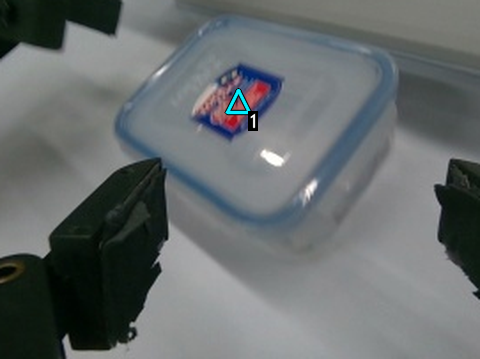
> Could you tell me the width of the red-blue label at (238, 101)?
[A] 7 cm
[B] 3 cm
B
